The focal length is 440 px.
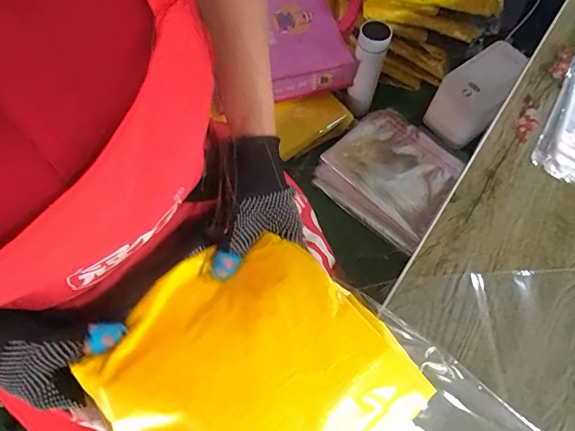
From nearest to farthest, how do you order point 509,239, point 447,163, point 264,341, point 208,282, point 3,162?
point 3,162 < point 264,341 < point 208,282 < point 509,239 < point 447,163

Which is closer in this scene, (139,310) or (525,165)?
(139,310)

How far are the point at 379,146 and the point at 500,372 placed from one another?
681 millimetres

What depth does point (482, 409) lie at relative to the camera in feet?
1.068

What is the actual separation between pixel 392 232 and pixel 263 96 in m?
0.574

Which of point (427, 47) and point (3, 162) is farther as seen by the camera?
point (427, 47)

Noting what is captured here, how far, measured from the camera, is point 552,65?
0.529 m

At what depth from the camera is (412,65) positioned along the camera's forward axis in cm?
106.6

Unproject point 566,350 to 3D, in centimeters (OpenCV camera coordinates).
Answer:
(24.1, 11.6, 37.5)

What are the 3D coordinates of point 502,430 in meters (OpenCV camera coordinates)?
(0.159, 0.159, 0.321)

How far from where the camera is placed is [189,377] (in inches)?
11.68

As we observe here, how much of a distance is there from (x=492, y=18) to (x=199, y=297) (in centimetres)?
84.1

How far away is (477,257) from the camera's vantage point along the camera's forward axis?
0.411 metres

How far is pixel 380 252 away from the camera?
0.887 meters

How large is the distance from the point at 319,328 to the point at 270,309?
3.9 cm

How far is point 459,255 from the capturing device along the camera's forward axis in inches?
16.09

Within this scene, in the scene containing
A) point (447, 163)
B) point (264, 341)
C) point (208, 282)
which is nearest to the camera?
point (264, 341)

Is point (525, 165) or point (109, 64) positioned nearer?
point (109, 64)

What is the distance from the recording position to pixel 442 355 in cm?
33.8

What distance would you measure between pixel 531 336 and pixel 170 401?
0.996 feet

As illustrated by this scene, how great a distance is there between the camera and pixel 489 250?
415 millimetres

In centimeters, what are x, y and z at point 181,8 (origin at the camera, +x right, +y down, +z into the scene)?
(-5.4, -10.5, 22.0)

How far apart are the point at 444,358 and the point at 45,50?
1.084 ft
